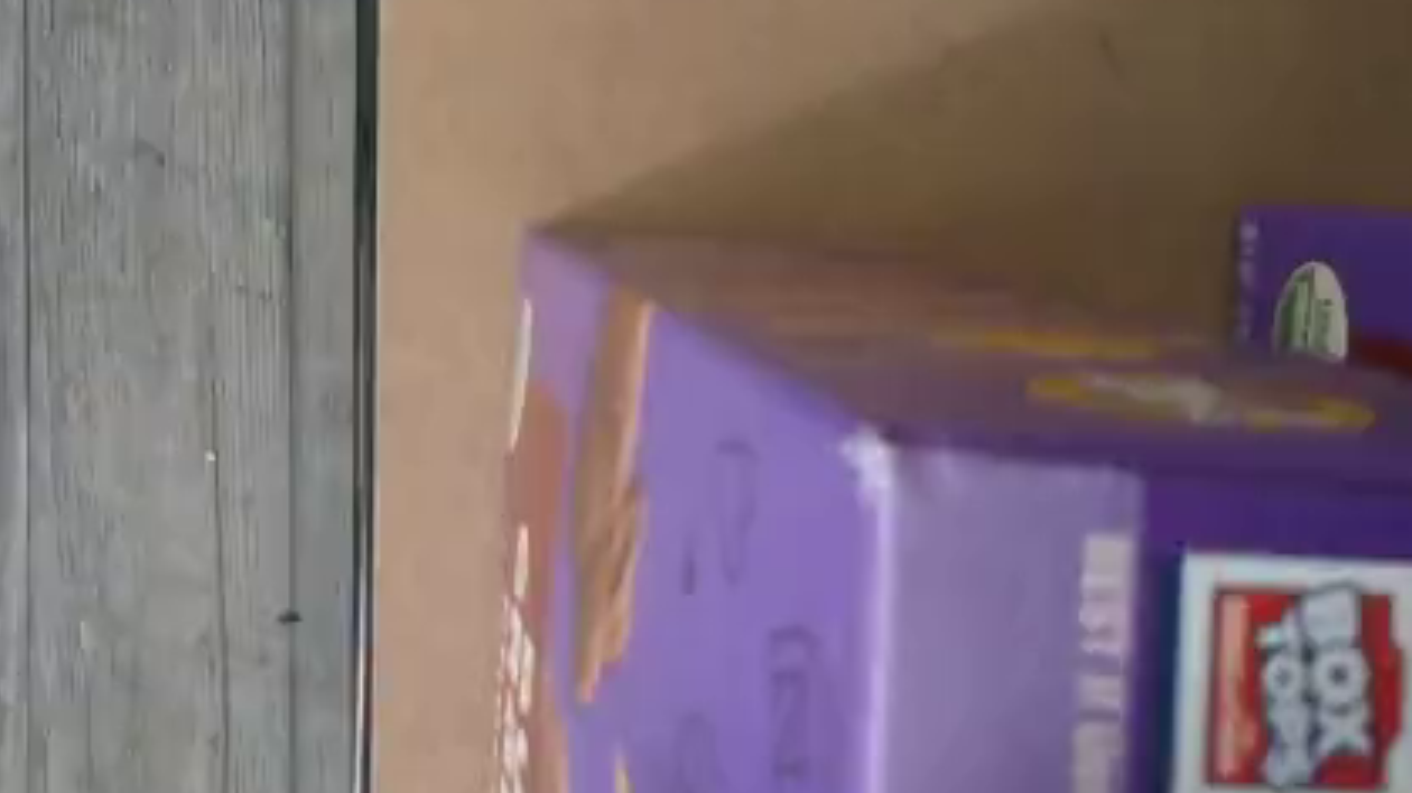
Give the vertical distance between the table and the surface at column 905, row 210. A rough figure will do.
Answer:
0 inches
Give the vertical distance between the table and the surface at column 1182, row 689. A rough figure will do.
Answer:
8 inches
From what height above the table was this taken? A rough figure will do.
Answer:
12 inches
